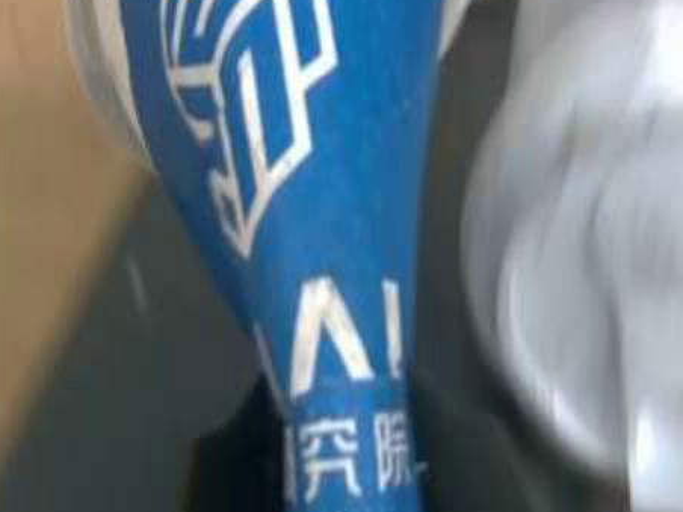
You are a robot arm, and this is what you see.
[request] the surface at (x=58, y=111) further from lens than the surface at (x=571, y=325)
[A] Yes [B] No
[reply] [A]
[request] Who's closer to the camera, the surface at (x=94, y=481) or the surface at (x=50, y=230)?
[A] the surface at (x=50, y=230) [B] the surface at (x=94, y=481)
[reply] [B]
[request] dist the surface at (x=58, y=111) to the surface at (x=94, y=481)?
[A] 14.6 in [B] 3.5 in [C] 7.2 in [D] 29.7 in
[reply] [B]
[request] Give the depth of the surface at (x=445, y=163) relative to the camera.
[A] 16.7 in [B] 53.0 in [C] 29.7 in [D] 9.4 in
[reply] [D]
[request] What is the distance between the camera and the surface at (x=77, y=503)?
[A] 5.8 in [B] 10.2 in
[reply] [A]
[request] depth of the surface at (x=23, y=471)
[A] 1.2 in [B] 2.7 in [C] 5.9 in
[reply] [C]
